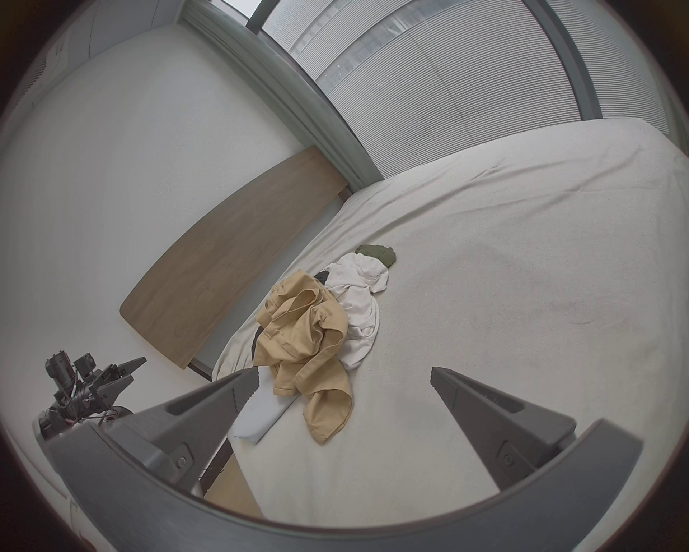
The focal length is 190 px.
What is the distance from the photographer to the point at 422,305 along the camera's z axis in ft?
1.031

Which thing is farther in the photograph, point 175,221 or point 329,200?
point 329,200

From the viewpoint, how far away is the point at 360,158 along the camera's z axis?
3.615 feet

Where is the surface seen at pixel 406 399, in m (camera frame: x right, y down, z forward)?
(0.085, 0.166, 0.218)

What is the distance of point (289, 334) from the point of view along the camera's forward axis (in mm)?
343

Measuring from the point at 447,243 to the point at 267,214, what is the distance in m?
0.887

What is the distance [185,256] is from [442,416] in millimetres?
998

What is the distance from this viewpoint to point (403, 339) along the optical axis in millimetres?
292

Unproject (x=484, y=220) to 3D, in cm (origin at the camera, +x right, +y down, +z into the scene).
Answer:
(31.0, -12.3, 34.0)

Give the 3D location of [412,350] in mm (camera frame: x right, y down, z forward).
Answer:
(106, 114, 268)

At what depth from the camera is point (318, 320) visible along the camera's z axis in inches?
12.87

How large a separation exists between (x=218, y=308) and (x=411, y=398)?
0.848 meters

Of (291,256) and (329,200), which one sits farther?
(329,200)

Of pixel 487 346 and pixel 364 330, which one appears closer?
pixel 487 346

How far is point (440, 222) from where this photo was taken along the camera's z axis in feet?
1.436

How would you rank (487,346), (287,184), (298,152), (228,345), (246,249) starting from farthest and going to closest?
(298,152) → (287,184) → (246,249) → (228,345) → (487,346)

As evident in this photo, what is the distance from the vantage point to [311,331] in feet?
1.068

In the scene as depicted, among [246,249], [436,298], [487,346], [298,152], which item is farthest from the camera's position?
[298,152]

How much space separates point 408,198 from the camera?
2.182 ft

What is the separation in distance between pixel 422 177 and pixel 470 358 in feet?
2.690

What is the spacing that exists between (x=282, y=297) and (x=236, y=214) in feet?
2.235

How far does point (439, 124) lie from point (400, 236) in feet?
2.996

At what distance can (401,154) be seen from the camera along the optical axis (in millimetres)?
1074
